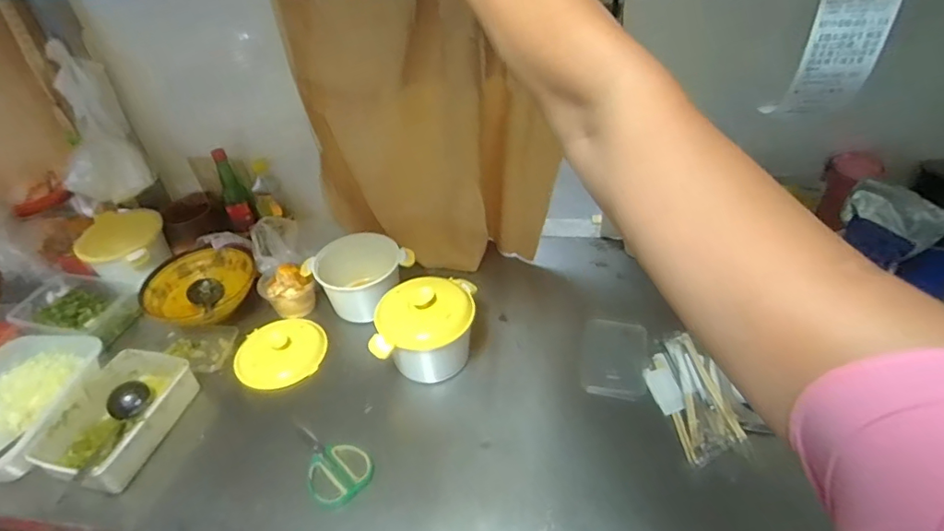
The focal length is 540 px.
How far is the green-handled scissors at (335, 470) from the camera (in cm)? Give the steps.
Edge pixels: (297, 424), (369, 482)
Physical span across the line of sight: about 15.4 cm
Apparent span = sqrt((369 - 297)^2 + (482 - 424)^2) = 92 px
Depth = focal length * physical span / apparent span = 540 * 15.4 / 92 = 90.4 cm
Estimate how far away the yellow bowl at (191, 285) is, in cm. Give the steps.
Edge pixels: (140, 304), (257, 272)
Physical span across the line of sight: about 26.6 cm
Apparent span = sqrt((257 - 140)^2 + (304 - 272)^2) = 121 px
Depth = focal length * physical span / apparent span = 540 * 26.6 / 121 = 118.7 cm
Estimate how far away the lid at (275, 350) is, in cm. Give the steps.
Edge pixels: (233, 373), (327, 336)
Physical span across the line of sight: about 20.0 cm
Apparent span = sqrt((327 - 233)^2 + (373 - 336)^2) = 101 px
Depth = focal length * physical span / apparent span = 540 * 20.0 / 101 = 106.9 cm
